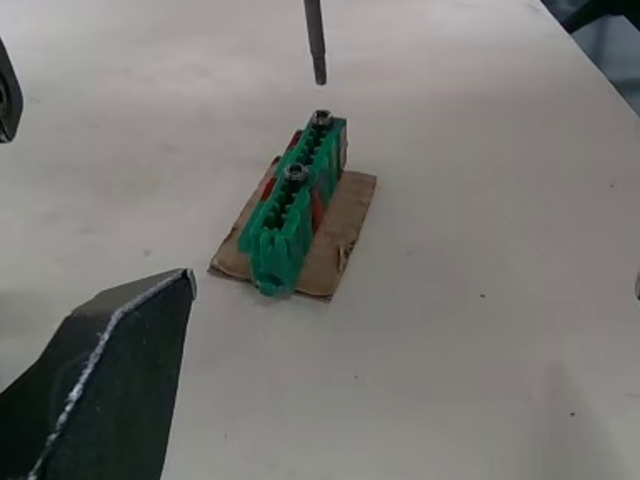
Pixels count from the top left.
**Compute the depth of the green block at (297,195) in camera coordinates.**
136 mm

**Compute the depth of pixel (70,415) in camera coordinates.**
63 mm

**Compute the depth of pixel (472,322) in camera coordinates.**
128 mm

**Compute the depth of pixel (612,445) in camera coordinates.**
108 mm

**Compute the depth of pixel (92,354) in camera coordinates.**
70 mm

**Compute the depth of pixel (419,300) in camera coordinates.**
134 mm

